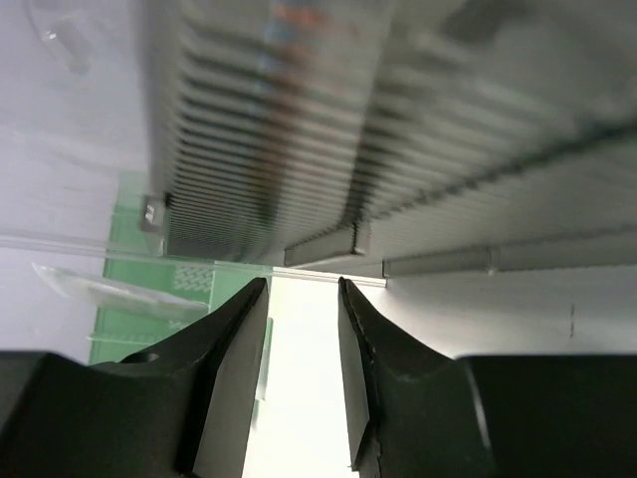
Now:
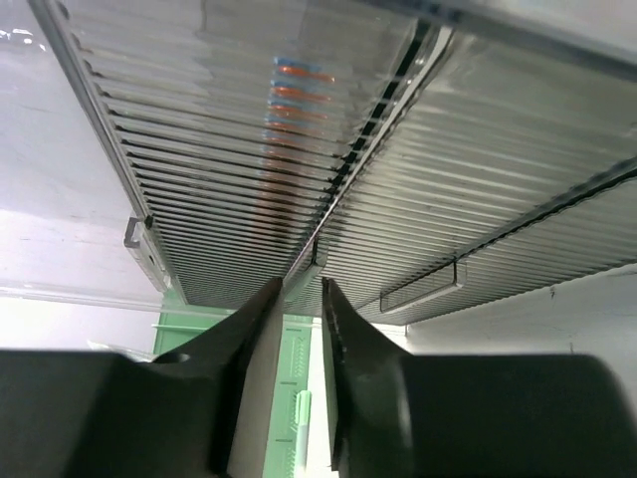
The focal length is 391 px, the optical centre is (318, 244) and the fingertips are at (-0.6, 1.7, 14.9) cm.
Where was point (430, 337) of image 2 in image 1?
[413, 291]
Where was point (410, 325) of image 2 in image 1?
[393, 279]
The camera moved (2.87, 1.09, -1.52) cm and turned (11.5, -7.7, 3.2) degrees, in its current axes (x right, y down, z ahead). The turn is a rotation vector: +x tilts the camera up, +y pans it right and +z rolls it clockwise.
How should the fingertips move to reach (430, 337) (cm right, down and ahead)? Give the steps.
Same point in image 1: (413, 291)
Lens distortion: small
Without the rotation = (413, 291) rotated by (-11.5, 7.7, -3.2) degrees = (482, 370)
Parallax in x = 482 - 430 = 52 px
Pixels from centre = 482 - 318 = 164 px
Depth = (focal length * move right - pixels from centre * move ahead) / parallax = (391 * 2.87 - 164 * (-1.52)) / 52 = (1122.17 - (-249.28)) / 52 = 1371.45 / 52 = 26.4 cm
Right of the camera = (x - centre x) * depth / focal length = (430 - 318) * 26.4 / 391 = 7.6 cm
Down from the camera = (y - centre y) * depth / focal length = (337 - 244) * 26.4 / 391 = 6.3 cm
Offset = (right, down, depth) - fingertips = (7.6, 6.3, 26.4) - (-0.6, 1.7, 14.9) = (8.2, 4.6, 11.5) cm
Is that point where the fingertips would close? no
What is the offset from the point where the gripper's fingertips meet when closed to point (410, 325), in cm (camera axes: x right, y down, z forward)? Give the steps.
Same point in image 1: (393, 279)
Lens distortion: small
Without the rotation = (393, 279) rotated by (-11.5, 7.7, -3.2) degrees = (458, 357)
Parallax in x = 458 - 410 = 48 px
Pixels from centre = 458 - 318 = 140 px
Depth = (focal length * move right - pixels from centre * move ahead) / parallax = (391 * 2.87 - 140 * (-1.52)) / 48 = (1122.17 - (-212.8)) / 48 = 1334.97 / 48 = 27.8 cm
Right of the camera = (x - centre x) * depth / focal length = (410 - 318) * 27.8 / 391 = 6.5 cm
Down from the camera = (y - centre y) * depth / focal length = (325 - 244) * 27.8 / 391 = 5.8 cm
Offset = (right, down, depth) - fingertips = (6.5, 5.8, 27.8) - (-0.6, 1.7, 14.9) = (7.1, 4.1, 12.9) cm
Is that point where the fingertips would close? no
